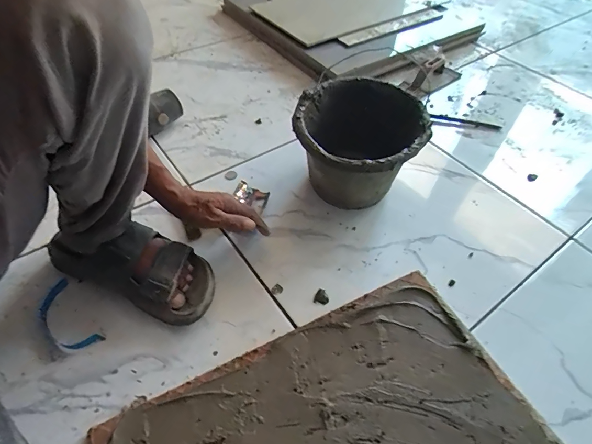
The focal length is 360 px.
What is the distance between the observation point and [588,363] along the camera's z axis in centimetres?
49.8

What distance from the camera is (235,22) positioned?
1142 mm

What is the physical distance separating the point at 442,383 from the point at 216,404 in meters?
0.288

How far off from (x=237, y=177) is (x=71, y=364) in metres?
0.410

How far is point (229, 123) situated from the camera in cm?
82.8

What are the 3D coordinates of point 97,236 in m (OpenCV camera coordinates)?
(-0.261, 0.020, 0.470)

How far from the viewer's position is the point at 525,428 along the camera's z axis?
17.17 inches

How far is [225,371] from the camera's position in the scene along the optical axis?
465 mm

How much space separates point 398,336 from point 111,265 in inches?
16.19

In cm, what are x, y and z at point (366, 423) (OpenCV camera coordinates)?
(8.5, 24.4, 43.3)

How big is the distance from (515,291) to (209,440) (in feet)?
1.603

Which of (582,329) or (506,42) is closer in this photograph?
(582,329)

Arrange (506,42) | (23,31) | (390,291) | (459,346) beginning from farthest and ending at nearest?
1. (506,42)
2. (390,291)
3. (459,346)
4. (23,31)

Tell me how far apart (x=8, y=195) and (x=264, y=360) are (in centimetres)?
33.6

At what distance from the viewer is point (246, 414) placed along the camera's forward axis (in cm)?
43.4

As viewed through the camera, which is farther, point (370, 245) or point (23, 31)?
point (370, 245)

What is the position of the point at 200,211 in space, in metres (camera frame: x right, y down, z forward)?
(-0.134, -0.014, 0.501)

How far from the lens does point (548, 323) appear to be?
0.528m

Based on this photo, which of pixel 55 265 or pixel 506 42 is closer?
pixel 55 265

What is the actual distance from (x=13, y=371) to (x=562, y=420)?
2.327 ft

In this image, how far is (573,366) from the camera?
1.616 feet

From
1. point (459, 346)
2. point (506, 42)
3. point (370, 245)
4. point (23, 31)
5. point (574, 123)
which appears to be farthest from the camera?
point (506, 42)

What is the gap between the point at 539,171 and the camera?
777 mm
